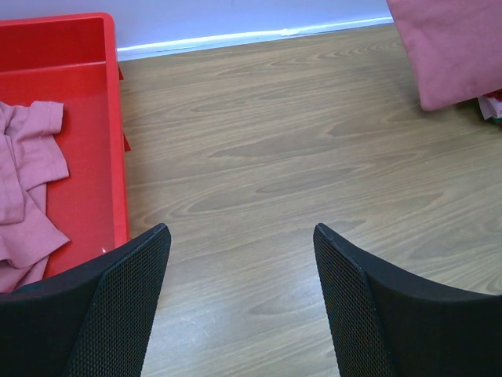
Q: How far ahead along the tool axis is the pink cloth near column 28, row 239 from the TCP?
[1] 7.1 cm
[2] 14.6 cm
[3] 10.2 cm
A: 3
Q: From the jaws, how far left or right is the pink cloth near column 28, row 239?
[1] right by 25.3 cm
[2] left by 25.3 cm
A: 2
